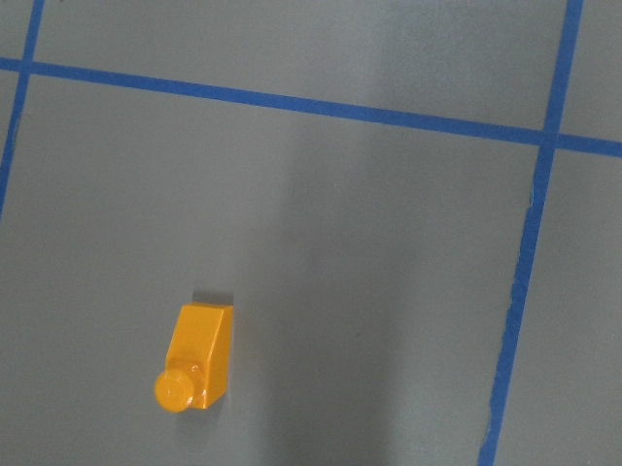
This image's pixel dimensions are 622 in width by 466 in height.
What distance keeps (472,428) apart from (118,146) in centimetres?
32.8

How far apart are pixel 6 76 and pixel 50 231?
0.444 feet

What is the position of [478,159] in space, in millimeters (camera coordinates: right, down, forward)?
(112, -48, 303)

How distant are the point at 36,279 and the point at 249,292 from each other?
17.6 centimetres

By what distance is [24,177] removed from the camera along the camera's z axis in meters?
0.361

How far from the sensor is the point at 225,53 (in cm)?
33.6

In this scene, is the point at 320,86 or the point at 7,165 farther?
the point at 7,165

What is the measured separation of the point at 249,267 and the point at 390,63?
0.578 ft

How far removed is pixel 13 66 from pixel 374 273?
33.6 cm

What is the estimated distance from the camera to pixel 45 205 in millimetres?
357

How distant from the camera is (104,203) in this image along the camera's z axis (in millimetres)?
348

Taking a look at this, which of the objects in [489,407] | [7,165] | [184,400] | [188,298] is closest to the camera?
[184,400]

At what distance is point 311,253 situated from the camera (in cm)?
32.0

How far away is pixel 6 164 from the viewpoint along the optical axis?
364 millimetres

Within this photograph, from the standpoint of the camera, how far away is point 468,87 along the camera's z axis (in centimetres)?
30.5

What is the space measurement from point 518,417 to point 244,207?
235mm

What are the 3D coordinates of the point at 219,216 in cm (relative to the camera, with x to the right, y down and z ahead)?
(-6.9, -1.1, 33.3)

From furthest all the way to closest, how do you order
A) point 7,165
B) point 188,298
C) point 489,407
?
point 7,165 → point 188,298 → point 489,407

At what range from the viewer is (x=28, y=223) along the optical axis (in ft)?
1.178

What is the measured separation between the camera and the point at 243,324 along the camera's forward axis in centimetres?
32.7

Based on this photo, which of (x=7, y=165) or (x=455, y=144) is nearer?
(x=455, y=144)

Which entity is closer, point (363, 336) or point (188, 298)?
point (363, 336)

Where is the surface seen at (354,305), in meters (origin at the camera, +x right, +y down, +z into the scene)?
(0.029, 0.052, 0.314)
